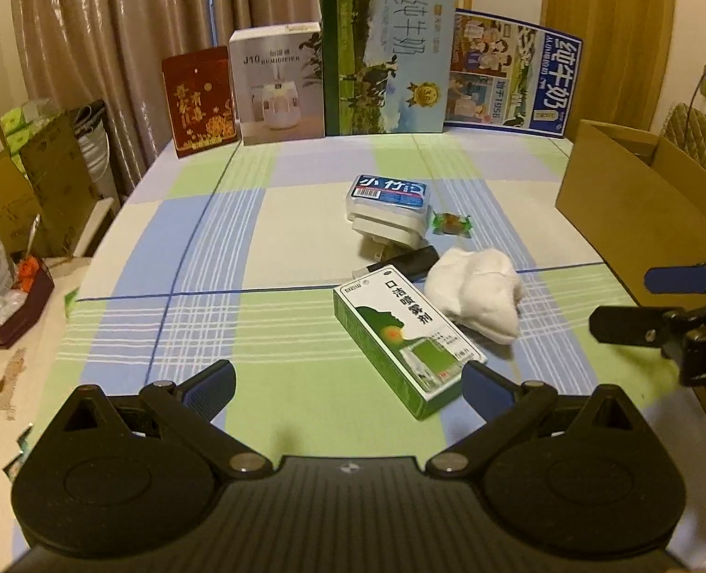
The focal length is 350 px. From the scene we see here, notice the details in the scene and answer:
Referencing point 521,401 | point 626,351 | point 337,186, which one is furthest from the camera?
point 337,186

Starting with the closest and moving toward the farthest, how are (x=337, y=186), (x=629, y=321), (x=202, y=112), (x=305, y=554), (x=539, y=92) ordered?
(x=305, y=554) < (x=629, y=321) < (x=337, y=186) < (x=202, y=112) < (x=539, y=92)

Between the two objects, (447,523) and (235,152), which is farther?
(235,152)

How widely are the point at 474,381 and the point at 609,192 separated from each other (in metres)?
0.32

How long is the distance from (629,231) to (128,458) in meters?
0.41

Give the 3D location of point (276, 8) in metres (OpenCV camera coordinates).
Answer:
(-0.287, -1.053, 0.973)

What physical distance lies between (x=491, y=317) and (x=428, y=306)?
0.156ft

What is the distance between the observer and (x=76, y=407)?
6.6 cm

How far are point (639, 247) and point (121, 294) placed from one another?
530mm

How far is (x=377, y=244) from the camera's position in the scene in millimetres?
337

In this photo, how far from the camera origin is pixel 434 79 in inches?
18.22

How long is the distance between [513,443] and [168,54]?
1563 millimetres

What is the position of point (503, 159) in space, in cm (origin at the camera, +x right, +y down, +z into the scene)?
(23.5, -19.6, 47.8)

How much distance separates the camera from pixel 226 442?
0.07 metres

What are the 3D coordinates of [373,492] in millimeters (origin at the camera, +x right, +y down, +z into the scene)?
(4, 37, 54)

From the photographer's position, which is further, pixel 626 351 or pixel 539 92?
pixel 539 92

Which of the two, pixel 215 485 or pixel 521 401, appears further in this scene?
pixel 521 401

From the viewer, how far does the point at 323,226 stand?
360 millimetres

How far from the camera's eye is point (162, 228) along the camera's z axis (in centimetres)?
36.0

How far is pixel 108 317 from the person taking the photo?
0.887ft

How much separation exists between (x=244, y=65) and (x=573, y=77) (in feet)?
1.92

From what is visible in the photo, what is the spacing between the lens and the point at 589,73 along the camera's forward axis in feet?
1.80

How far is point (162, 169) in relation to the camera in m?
0.46
